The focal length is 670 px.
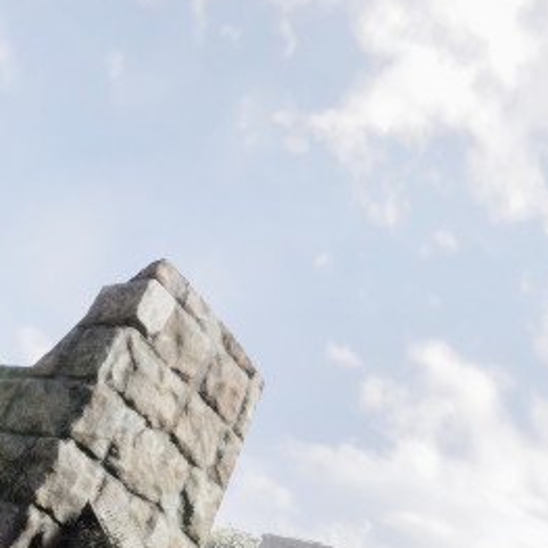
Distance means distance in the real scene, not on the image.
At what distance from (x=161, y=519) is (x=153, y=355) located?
929 mm

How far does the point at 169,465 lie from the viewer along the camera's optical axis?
4.17 metres

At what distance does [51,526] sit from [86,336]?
1.09 metres

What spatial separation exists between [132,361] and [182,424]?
0.56 metres

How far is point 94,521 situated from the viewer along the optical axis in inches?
140

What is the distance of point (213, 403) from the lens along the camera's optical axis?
451 centimetres

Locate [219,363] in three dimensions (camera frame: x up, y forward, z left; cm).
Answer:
(-59, 459, 41)

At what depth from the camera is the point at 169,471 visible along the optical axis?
417 centimetres

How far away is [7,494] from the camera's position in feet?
11.7

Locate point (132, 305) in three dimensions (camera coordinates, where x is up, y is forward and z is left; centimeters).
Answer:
(-20, 407, 90)

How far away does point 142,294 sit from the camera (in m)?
4.09

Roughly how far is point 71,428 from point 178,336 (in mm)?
910

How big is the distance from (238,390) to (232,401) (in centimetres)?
9

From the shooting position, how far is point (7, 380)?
4321mm

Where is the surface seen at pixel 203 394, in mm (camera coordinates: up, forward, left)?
(-772, 4441, 501)

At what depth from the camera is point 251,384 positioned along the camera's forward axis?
483 cm

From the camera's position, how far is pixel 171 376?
4.24m
